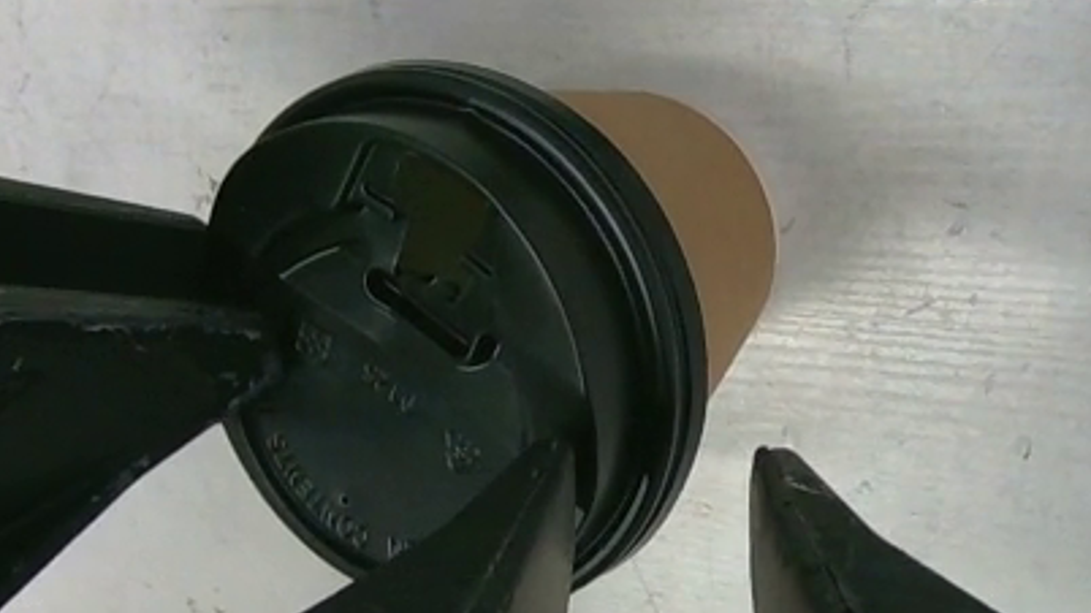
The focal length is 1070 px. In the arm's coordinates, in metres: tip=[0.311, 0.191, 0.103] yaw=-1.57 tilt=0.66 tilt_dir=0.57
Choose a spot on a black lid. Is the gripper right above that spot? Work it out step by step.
Black lid: at (470, 269)
Spot straight below the gripper: (686, 439)
Offset right in the picture ~ -0.028 m
Offset up in the picture ~ 0.026 m
Picture right, in the arm's axes = (cos(yaw), sin(yaw)) = (cos(-1.57), sin(-1.57)) = (0.001, -1.000)
Picture up, in the arm's axes = (-sin(yaw), cos(yaw)) = (1.000, 0.001)
Move = offset right * picture right + offset up * picture up = -0.028 * (0.001, -1.000) + 0.026 * (1.000, 0.001) = (0.026, 0.028) m
New position = tip + move = (0.311, 0.191) + (0.026, 0.028) = (0.337, 0.219) m
Length of the move = sqrt(0.026**2 + 0.028**2) = 0.038 m
Lined up (within 0.02 m)? 0.038 >= 0.02, so no
